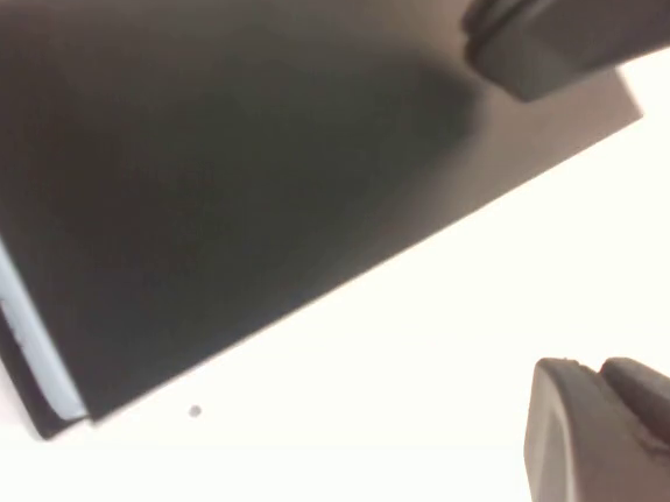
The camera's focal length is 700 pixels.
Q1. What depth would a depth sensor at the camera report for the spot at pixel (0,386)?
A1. 14.9 cm

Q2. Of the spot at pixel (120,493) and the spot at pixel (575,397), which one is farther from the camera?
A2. the spot at pixel (120,493)

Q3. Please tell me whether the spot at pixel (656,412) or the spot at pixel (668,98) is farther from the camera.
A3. the spot at pixel (668,98)

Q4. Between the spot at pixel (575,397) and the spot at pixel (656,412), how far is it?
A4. 1.0 cm

